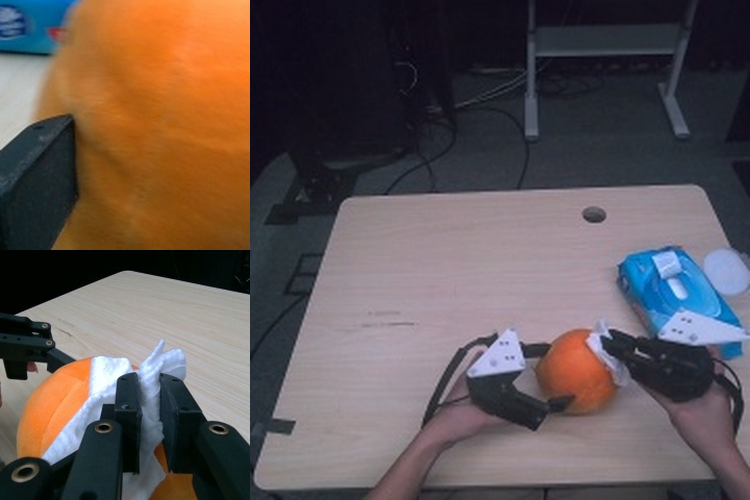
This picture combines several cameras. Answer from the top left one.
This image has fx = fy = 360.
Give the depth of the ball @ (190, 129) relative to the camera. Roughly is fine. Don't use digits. Seven centimetres
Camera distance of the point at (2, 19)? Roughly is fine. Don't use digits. Twenty-nine centimetres
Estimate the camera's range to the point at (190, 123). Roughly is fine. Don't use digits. Seven centimetres
